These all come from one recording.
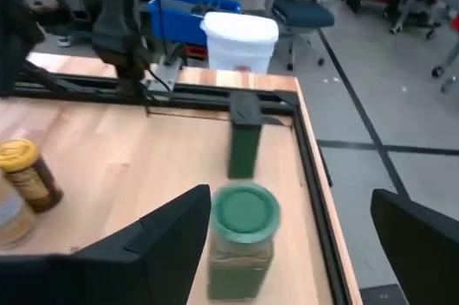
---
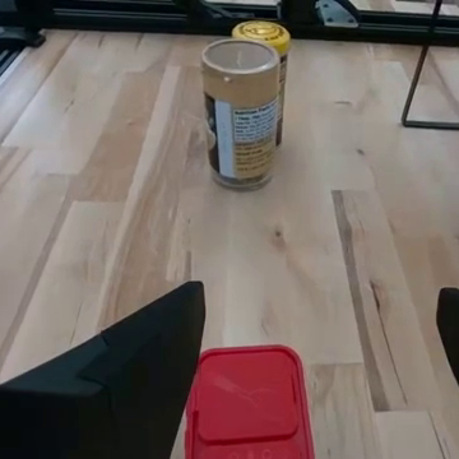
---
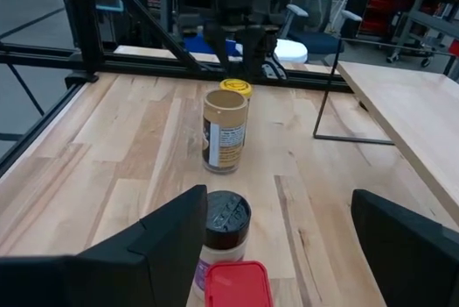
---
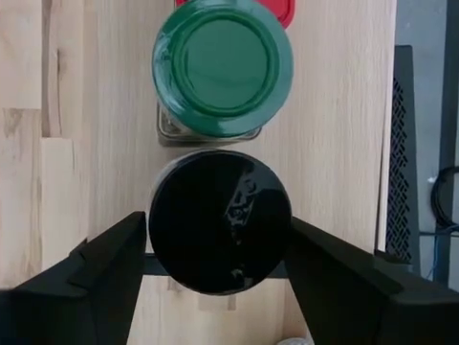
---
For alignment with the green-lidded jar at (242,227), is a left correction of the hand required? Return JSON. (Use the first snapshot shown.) {"value": true}
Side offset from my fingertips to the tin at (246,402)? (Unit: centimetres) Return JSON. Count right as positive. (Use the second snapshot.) {"right_cm": -2.5}
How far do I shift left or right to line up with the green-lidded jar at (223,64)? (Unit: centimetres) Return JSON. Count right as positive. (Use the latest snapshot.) {"right_cm": 0.1}
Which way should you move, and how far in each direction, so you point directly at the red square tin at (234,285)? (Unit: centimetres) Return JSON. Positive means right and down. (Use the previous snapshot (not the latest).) {"right_cm": -2.6, "down_cm": 11.0}
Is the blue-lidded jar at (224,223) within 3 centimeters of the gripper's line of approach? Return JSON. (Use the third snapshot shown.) {"value": false}
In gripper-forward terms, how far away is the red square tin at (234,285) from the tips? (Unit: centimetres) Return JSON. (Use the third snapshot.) {"value_cm": 6.5}
